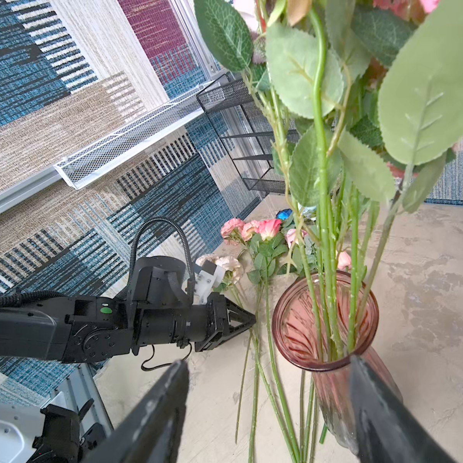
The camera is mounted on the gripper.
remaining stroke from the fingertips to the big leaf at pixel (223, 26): 0.143 meters
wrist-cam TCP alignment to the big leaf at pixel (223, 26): 0.032 meters to the left / 0.123 meters up
